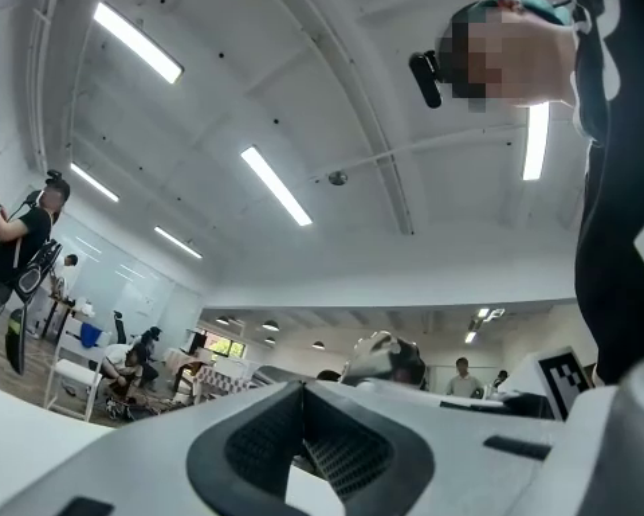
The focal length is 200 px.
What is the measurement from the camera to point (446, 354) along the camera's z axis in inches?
218.43

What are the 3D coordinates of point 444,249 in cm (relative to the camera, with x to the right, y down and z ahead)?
(181.2, -16.3, 280.1)

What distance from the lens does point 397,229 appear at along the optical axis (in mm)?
3184

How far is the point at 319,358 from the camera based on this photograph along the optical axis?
527.2 cm

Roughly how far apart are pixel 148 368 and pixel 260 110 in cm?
431.5

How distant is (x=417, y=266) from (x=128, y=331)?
6012 millimetres

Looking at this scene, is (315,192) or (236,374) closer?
(236,374)

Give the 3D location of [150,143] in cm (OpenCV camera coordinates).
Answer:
(-284.3, -209.1, 259.3)

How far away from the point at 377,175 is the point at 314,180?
90.7cm

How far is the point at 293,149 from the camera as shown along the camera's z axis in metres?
2.664

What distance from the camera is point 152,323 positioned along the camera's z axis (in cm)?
377.2

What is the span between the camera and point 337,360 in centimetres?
507.2

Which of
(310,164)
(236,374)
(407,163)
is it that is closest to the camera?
(236,374)

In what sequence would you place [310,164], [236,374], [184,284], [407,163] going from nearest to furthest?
[236,374], [407,163], [310,164], [184,284]

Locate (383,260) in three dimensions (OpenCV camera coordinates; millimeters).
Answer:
(977, 21, 3204)

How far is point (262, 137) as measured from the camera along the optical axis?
2.546m

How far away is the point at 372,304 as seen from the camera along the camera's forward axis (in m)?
2.927

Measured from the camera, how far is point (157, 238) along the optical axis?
423.2 cm

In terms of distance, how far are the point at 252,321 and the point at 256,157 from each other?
16.133 ft

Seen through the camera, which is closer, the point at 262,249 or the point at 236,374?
the point at 236,374

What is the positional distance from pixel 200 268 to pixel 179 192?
238.0 cm

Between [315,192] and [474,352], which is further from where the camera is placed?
[474,352]

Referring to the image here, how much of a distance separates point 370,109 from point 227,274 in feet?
16.260
